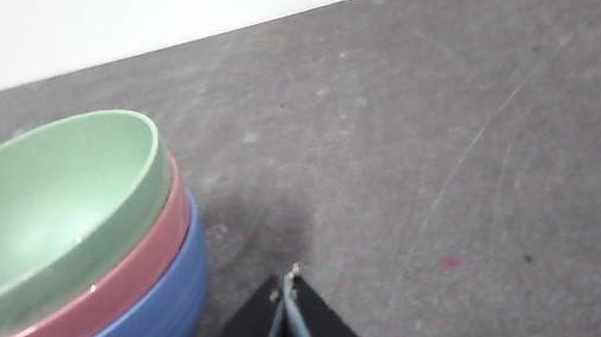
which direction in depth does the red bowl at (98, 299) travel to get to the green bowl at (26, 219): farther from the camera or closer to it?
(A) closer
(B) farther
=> (B) farther
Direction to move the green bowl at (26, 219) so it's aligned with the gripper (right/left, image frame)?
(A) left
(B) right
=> (B) right
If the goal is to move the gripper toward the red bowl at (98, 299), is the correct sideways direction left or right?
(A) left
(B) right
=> (A) left
